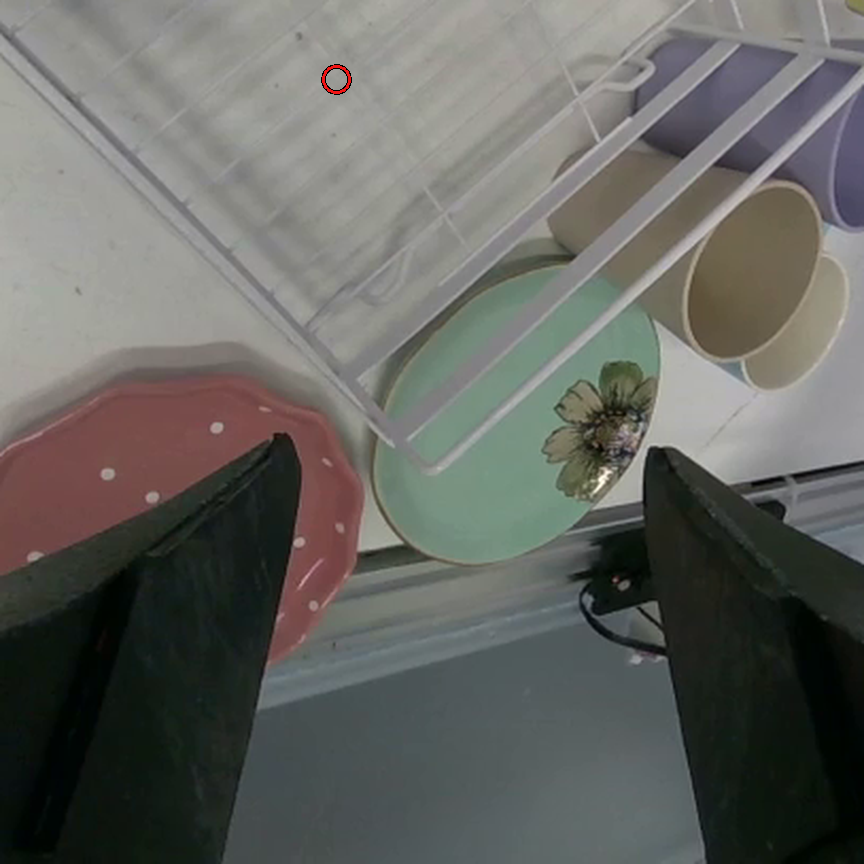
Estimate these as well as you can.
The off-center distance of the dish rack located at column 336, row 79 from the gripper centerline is 7cm to the left.
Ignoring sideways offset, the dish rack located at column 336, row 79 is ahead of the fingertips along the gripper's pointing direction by 25cm.
